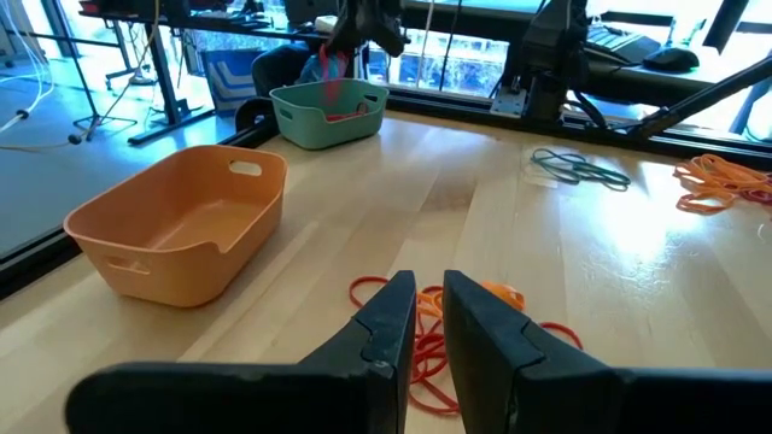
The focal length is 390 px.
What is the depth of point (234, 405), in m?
0.035
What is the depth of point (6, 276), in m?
0.272
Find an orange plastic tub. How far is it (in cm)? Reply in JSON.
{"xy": [170, 230], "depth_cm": 33.6}
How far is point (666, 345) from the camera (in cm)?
26.8
